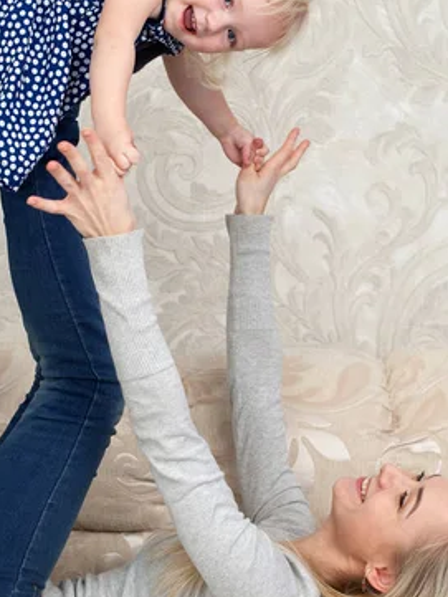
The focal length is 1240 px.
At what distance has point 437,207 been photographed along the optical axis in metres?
2.50

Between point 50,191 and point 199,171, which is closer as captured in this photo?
point 50,191

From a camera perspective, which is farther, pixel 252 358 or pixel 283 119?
pixel 283 119

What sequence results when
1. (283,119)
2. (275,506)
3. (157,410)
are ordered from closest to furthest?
(157,410), (275,506), (283,119)

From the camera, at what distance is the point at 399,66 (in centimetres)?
247

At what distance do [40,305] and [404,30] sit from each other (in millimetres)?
1075

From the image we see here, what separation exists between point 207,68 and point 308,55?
499 mm

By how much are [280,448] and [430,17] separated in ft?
3.21

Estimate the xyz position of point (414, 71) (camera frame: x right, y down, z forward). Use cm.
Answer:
(37, -45, 247)

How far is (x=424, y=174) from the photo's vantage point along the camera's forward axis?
2495 mm

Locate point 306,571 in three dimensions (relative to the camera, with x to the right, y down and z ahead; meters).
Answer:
(0.11, 0.36, 1.65)

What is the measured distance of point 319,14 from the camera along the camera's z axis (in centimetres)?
245

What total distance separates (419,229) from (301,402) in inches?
22.0

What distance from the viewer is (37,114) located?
1722mm

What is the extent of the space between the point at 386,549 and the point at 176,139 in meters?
1.08

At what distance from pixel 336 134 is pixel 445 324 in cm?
44

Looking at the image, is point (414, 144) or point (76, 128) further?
point (414, 144)

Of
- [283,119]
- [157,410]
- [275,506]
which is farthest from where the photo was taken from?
[283,119]

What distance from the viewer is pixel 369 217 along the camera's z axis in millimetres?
2502

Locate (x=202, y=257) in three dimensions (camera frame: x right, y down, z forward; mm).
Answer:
(-43, -83, 2505)

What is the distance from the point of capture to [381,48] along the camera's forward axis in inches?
97.3

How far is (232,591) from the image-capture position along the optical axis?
156 cm

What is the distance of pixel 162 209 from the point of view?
2.49m
